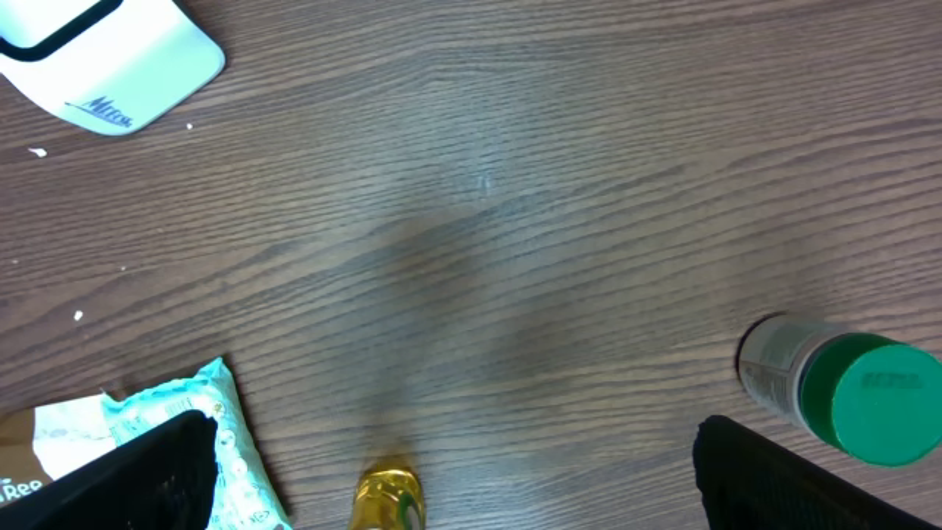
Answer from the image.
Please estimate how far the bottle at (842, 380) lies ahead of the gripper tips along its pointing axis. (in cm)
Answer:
about 12.6cm
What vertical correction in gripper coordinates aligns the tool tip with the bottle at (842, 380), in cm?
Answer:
8.5cm down
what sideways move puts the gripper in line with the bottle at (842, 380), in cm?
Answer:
19.3cm to the right
